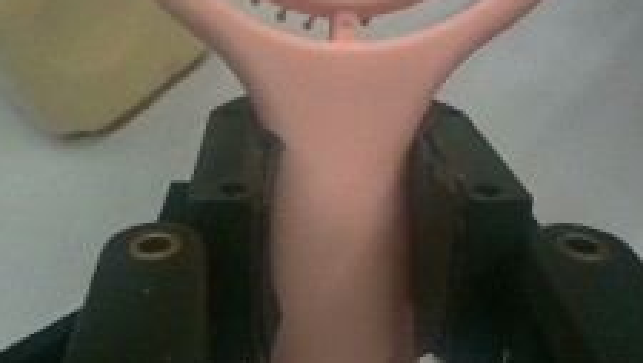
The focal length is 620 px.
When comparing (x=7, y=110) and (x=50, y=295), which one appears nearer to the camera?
(x=50, y=295)

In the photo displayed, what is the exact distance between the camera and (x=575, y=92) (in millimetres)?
223

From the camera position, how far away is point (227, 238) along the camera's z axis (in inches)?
2.89

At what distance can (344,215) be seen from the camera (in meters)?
0.08

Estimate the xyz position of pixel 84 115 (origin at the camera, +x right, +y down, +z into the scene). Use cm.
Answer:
(-8.4, -2.3, 21.3)

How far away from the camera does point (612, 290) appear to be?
67mm

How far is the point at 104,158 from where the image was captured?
22.3 cm

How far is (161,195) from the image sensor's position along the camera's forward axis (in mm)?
211

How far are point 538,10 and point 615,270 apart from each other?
0.663ft

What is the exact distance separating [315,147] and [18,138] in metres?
0.19

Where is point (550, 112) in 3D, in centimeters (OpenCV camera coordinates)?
(7.8, -2.4, 21.9)

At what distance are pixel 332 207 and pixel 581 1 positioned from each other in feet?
0.69

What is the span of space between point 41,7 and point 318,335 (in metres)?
0.14

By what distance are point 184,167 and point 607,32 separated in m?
0.17

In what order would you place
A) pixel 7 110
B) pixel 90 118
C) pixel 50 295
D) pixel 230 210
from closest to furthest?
pixel 230 210 < pixel 50 295 < pixel 90 118 < pixel 7 110

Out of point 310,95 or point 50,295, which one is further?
point 50,295

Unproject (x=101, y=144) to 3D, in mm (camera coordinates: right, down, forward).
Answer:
(-83, -14, 227)

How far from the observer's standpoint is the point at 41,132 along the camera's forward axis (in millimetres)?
233

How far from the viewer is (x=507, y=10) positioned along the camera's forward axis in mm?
74

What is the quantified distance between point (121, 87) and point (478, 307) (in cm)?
17.3

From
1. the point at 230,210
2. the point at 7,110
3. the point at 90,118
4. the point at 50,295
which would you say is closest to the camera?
the point at 230,210

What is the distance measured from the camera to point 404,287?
8.6cm

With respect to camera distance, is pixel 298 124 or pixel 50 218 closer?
pixel 298 124
